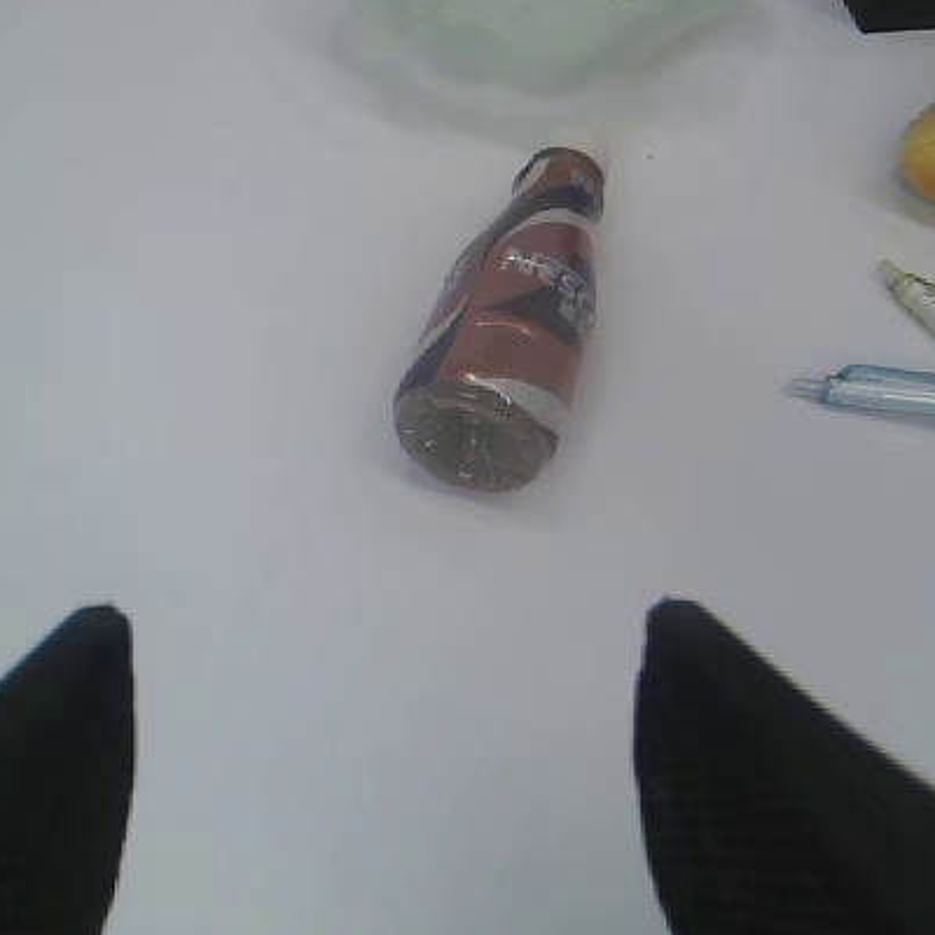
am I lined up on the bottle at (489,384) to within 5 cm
No
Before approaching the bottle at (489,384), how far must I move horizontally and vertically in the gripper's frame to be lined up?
1.4 in to the right and 2.4 in down
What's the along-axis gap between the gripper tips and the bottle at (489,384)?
9.6 in
